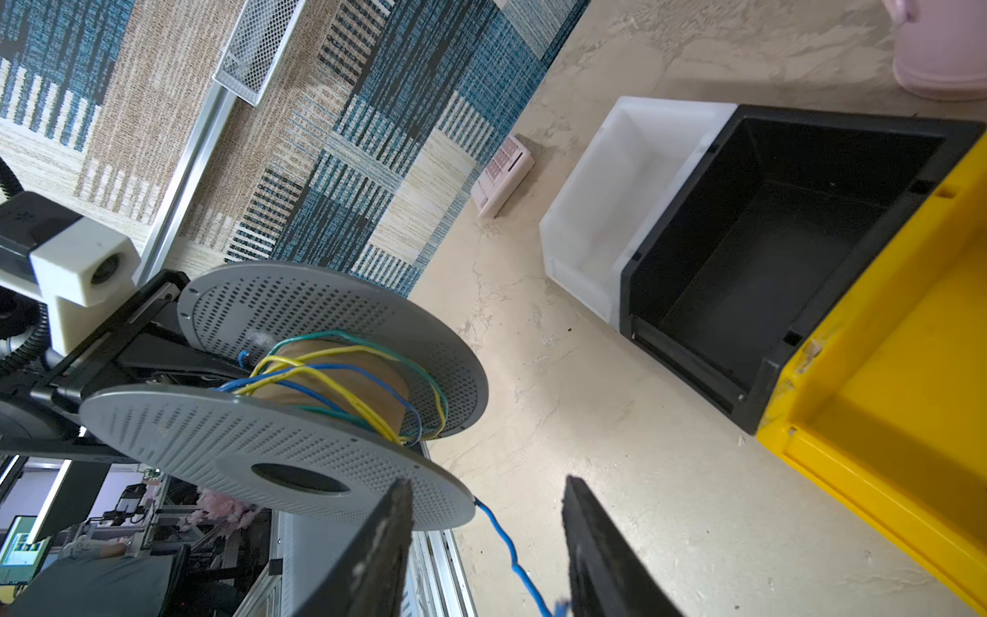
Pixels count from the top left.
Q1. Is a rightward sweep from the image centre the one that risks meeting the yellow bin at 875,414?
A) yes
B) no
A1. A

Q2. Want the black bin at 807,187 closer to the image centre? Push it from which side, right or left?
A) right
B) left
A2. A

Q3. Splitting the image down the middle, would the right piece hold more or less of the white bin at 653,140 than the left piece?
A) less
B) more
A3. B

